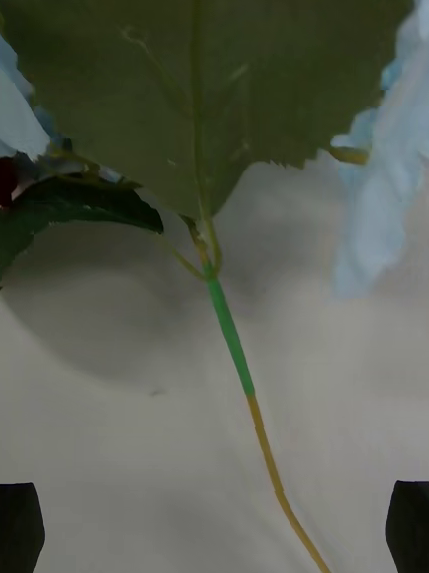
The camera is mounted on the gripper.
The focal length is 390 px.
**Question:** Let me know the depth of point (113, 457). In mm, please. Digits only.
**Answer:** 170

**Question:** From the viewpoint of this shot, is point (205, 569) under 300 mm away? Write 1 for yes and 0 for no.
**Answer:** 1

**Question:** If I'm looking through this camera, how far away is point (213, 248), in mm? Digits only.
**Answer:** 161

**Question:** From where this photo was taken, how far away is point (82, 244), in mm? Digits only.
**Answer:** 172

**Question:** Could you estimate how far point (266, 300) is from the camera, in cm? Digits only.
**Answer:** 15.8

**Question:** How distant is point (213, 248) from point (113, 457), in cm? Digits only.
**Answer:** 10.1

